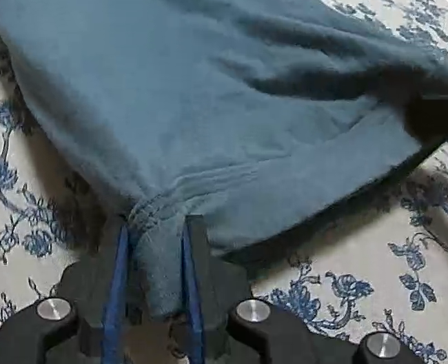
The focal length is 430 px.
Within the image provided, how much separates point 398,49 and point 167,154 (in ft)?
0.434

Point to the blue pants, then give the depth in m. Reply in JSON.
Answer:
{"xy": [190, 48], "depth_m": 0.202}

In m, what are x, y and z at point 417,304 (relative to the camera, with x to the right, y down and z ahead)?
(0.082, 0.053, 0.162)

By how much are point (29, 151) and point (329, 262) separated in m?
0.131

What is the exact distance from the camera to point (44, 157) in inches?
6.56

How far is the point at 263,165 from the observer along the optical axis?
0.497ft

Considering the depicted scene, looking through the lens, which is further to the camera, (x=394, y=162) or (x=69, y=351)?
(x=394, y=162)

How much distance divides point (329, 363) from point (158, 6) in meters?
0.207

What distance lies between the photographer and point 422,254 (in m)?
0.179

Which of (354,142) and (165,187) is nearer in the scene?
(165,187)

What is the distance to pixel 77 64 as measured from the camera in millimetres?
167

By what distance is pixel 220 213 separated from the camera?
0.131 meters

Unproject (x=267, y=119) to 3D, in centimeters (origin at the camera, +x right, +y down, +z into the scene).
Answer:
(1.9, -2.6, 18.0)

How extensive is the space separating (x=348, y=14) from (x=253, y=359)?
291mm

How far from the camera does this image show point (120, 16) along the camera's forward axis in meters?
0.208

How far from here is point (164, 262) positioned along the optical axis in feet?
0.364

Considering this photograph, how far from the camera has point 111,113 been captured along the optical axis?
0.490ft

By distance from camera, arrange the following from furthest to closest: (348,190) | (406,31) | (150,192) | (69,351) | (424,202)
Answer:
1. (406,31)
2. (424,202)
3. (348,190)
4. (150,192)
5. (69,351)
